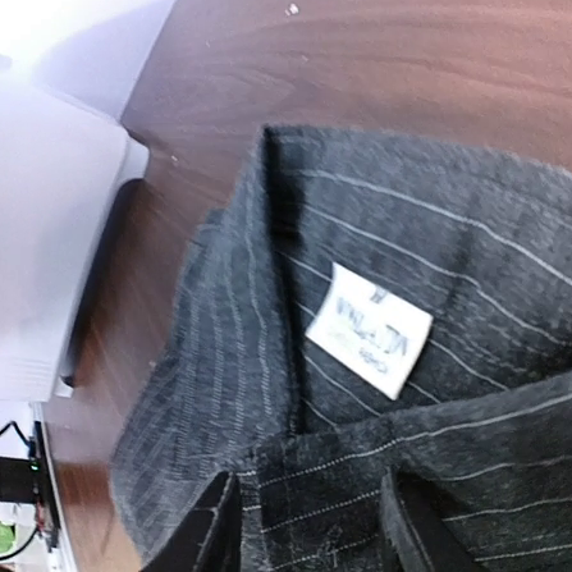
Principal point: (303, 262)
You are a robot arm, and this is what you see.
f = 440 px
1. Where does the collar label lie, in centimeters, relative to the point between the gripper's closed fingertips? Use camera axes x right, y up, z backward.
[1.3, 3.9, -1.0]
